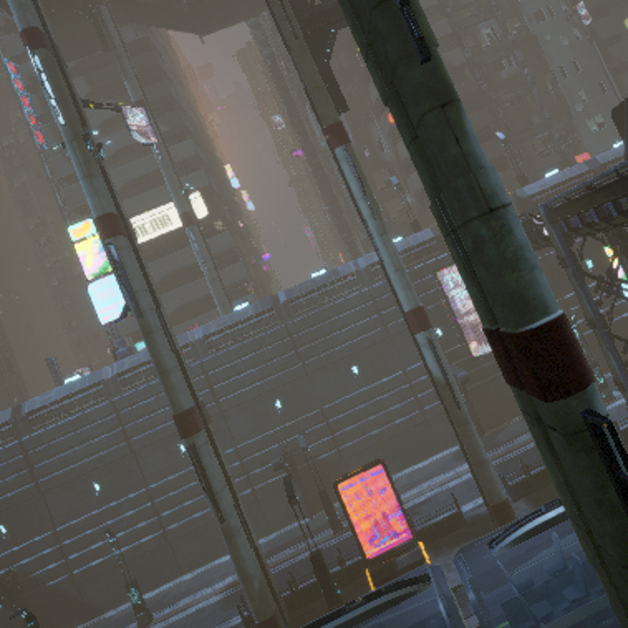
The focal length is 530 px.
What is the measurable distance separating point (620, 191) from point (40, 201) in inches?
3087

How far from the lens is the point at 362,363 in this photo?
36.0 m

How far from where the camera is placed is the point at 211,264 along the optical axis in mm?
39301

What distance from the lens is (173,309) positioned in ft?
158

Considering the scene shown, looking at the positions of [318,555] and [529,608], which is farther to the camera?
[318,555]

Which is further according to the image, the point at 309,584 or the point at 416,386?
the point at 416,386

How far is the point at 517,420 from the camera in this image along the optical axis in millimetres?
34750

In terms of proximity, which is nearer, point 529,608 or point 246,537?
point 529,608

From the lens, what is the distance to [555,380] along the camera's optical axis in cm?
742

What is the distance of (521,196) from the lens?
35.8m

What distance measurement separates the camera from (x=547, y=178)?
1406 inches

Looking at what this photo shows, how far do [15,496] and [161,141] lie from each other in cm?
2505

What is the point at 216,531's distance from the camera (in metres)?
36.8

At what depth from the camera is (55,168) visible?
159ft

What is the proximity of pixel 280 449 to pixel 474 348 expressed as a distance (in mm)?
14094

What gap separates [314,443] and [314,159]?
1021 inches

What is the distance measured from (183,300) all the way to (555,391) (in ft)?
142

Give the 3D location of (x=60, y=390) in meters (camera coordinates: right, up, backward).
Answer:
(-16.28, -4.64, -37.90)

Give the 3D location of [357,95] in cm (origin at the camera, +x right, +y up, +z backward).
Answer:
(412, 2082, -4792)

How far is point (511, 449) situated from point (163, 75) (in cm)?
4416

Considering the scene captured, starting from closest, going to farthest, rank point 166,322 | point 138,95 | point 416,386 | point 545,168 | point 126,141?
point 166,322
point 416,386
point 138,95
point 545,168
point 126,141

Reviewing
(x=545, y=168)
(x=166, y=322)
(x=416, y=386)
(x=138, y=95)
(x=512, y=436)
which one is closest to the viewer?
(x=166, y=322)

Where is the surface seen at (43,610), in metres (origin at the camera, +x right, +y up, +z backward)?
(-16.24, -17.83, -37.53)
